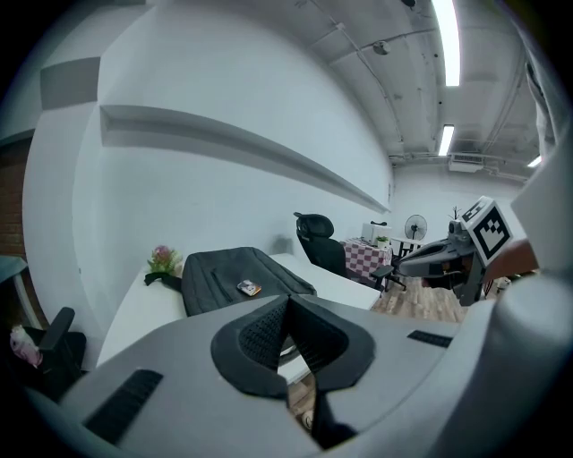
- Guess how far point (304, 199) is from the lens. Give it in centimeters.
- Maybe 122.2 centimeters.
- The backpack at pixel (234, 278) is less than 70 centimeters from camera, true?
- Yep
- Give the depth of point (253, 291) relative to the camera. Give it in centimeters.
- The camera is 34.6 centimeters from point (253, 291).
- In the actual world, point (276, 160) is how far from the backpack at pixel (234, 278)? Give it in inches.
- My estimate is 34.7 inches.
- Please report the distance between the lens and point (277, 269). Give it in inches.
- Roughly 17.9 inches.
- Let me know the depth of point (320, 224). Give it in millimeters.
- I'd say 776 millimeters.
